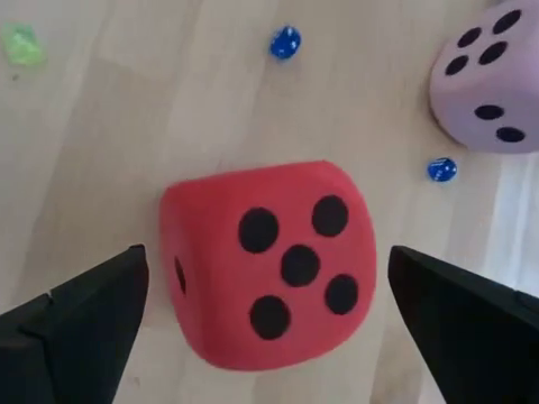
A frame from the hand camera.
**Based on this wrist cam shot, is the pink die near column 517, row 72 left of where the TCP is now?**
no

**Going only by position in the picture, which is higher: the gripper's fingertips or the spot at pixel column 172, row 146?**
The spot at pixel column 172, row 146 is higher in the picture.

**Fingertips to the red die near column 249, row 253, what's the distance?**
Roughly 2.0 centimetres.

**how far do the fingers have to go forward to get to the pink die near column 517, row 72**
Close to 13.5 centimetres.

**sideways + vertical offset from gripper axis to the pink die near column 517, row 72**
Shift 15.7 centimetres right and 5.1 centimetres up.

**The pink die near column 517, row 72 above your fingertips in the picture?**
Yes.

